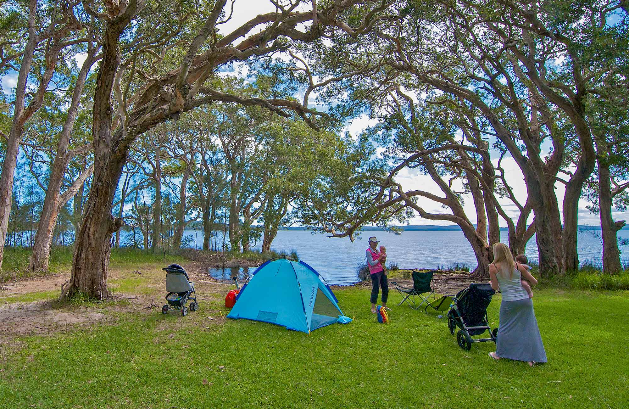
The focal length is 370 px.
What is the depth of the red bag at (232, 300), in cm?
754.3
